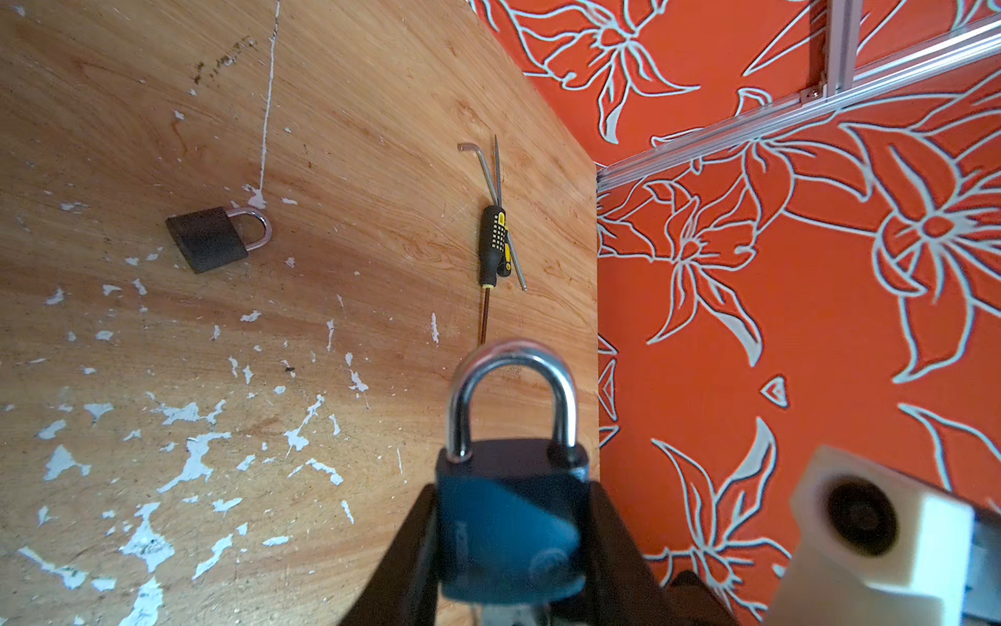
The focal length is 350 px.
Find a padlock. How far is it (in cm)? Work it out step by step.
Position in the image: (512, 485)
Edge pixels: (436, 473), (587, 470)
Span in pixels = √((587 − 436)² + (473 − 470)²) = 151 px
Real span ≈ 3.5 cm
Distance = focal length × real span / span in pixels = 350 × 3.5 / 151 = 8.1 cm
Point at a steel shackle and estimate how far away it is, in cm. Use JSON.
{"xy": [502, 353], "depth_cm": 8.2}
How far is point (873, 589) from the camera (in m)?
0.107
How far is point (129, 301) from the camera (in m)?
0.192
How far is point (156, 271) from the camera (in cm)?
20.2
